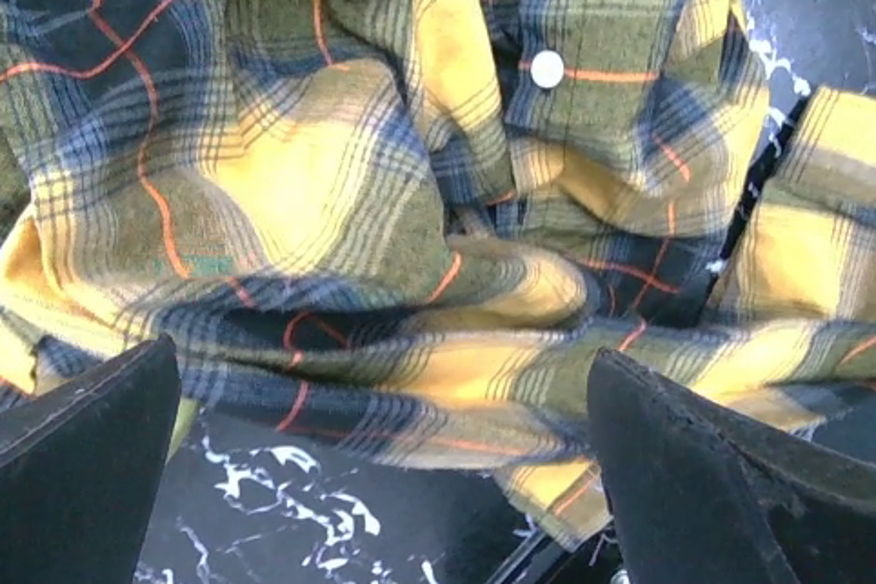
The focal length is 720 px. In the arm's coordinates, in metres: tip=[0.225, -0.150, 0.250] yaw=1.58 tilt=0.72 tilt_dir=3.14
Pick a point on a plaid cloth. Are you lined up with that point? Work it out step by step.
Plaid cloth: pixel (99, 139)
Spot straight below the gripper: (379, 312)
Offset right in the image ~ -0.064 m
Offset up in the image ~ 0.045 m
Image right, in the arm's axes = (cos(yaw), sin(yaw)) = (cos(1.58), sin(1.58)) = (-0.009, 1.000)
Image up, in the arm's axes = (-sin(yaw), cos(yaw)) = (-1.000, -0.009)
Move = offset right * image right + offset up * image up = -0.064 * (-0.009, 1.000) + 0.045 * (-1.000, -0.009) = (-0.044, -0.064) m
Target = tip + move = (0.225, -0.150) + (-0.044, -0.064) = (0.181, -0.214) m
Distance to move = sqrt((-0.044)**2 + (-0.064)**2) = 0.078 m
Lined up (within 0.02 m)? 0.078 >= 0.02, so no
